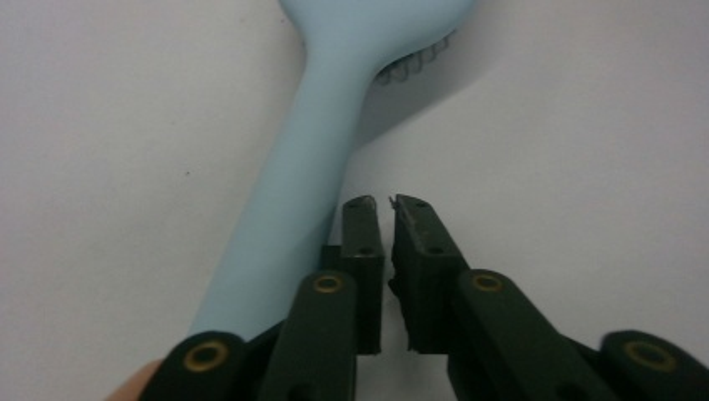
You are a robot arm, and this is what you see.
For this image, determine the depth of the brush handle at x=293, y=201.
a) 4.8cm
b) 10.2cm
c) 2.3cm
b
camera to point x=191, y=124 distance pls
a) 14.2cm
b) 48.2cm
c) 26.2cm
a
What's the camera's distance to point x=188, y=283?
a) 53.6cm
b) 19.7cm
c) 32.5cm
d) 11.9cm
d
How far apart are the brush handle at x=293, y=201 and point x=174, y=335 in real space, point to point?
a) 5.9cm
b) 11.6cm
a
